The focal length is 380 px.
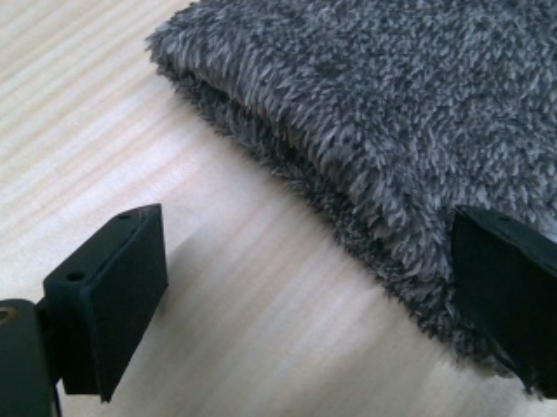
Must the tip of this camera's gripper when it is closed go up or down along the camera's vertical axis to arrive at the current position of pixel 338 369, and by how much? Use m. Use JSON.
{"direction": "down", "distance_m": 0.034}

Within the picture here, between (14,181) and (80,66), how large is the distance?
1.78 inches

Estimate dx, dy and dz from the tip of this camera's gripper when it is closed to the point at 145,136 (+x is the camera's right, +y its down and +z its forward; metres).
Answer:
(-0.051, -0.031, 0.006)

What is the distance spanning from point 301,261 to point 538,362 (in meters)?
0.058

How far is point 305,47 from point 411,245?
55 millimetres

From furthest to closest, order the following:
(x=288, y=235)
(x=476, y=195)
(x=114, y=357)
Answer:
(x=288, y=235) > (x=476, y=195) > (x=114, y=357)

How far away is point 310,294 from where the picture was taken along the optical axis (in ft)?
0.342

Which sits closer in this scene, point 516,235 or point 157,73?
point 516,235

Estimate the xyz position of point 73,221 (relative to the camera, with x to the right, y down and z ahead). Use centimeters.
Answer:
(-6.0, 0.4, 11.0)

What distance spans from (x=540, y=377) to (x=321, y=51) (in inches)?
3.26

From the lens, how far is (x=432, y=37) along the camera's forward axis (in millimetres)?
102

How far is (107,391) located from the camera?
0.066 m

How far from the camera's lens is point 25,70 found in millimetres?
128

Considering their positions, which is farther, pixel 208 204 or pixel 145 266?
pixel 208 204

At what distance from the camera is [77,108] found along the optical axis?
0.123 m

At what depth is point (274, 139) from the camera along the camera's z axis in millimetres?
97

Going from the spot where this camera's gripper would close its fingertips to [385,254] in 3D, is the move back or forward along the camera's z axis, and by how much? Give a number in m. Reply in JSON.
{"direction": "back", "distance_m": 0.023}

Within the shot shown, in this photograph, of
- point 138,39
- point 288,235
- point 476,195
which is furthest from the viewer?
point 138,39

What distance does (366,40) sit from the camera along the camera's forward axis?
9.9 cm

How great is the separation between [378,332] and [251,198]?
0.170 feet

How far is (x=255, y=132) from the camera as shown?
0.326 ft

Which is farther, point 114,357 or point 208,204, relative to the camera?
point 208,204

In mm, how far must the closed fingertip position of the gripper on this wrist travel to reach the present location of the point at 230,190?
26

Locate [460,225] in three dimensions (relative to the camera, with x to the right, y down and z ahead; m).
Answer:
(0.040, 0.004, 0.082)

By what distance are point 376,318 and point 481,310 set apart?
0.098 ft

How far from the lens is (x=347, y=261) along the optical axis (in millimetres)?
108

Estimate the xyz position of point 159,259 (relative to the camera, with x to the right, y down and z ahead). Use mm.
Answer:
(-28, 12, 89)
